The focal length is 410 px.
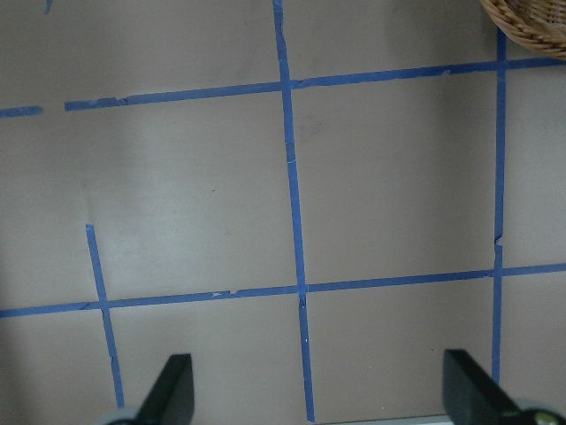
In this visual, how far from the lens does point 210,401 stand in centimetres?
53.5

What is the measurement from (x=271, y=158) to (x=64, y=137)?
0.237m

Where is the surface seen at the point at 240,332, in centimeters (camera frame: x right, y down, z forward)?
(-5.6, 15.0, 51.4)

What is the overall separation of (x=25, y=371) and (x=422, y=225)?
0.535 meters

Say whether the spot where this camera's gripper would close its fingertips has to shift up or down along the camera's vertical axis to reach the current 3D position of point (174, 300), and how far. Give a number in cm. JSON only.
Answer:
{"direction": "down", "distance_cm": 5.1}

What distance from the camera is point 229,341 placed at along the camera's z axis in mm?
517

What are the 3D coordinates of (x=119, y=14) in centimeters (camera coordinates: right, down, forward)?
(-17.7, -21.2, 44.0)

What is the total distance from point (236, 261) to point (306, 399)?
20.6 centimetres

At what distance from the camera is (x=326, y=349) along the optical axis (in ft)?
1.697

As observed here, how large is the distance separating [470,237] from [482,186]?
62mm

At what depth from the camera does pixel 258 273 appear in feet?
1.632

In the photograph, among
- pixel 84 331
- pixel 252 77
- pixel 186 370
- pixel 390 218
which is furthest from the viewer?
pixel 84 331

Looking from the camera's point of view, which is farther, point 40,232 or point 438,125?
point 40,232

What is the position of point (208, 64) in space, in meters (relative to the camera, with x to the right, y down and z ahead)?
(-0.084, -0.162, 0.449)

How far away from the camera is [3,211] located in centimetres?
48.5

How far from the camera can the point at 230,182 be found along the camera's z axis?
475 millimetres

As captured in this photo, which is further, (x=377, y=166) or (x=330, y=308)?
(x=330, y=308)

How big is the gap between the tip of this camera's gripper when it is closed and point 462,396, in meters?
0.054

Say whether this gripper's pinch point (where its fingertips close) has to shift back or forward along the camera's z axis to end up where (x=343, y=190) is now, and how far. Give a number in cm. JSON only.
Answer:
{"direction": "forward", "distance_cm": 31.6}

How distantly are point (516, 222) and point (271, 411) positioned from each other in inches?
15.10

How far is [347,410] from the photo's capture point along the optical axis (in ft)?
1.756

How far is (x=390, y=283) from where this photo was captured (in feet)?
1.635

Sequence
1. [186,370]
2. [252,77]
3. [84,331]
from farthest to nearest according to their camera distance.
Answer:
1. [84,331]
2. [252,77]
3. [186,370]

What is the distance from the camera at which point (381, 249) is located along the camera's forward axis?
0.490m

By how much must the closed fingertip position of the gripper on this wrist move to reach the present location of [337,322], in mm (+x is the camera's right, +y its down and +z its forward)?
(53, 79, 349)

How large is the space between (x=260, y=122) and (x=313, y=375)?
32.2cm

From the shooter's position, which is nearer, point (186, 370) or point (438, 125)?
point (186, 370)
